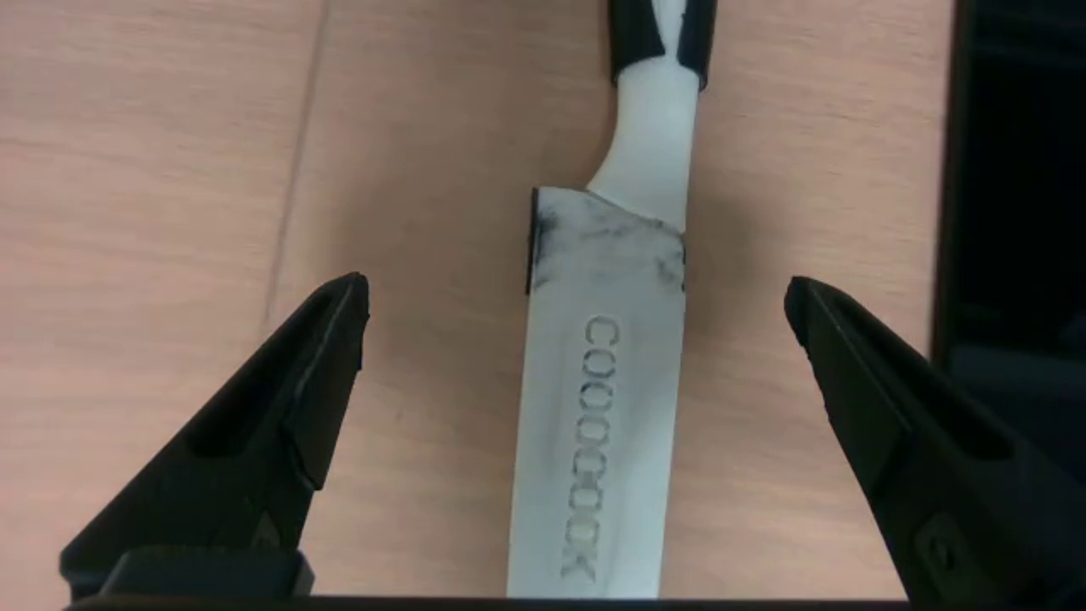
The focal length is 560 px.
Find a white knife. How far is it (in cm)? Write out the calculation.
Position in the image: (608, 252)
Opposite edges: (529, 290), (685, 305)
Size in the image = sqrt((685 - 529)**2 + (305 - 290)**2) = 157 px
Actual size ~ 4.3 cm
Distance = focal length * actual size / size in the image = 560 * 4.3 / 157 = 15.3 cm
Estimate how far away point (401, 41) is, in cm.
18.1
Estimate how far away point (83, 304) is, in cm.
16.7
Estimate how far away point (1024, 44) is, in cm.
18.5
